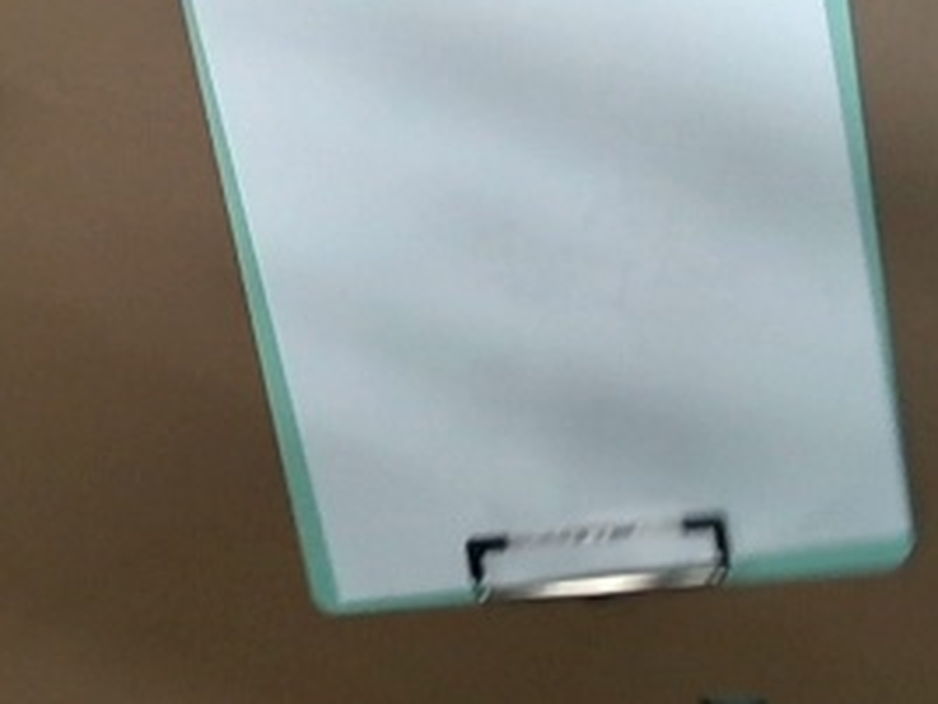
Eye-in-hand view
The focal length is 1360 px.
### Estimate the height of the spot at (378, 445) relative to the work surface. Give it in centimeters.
approximately 0 cm

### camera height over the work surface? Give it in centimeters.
approximately 47 cm

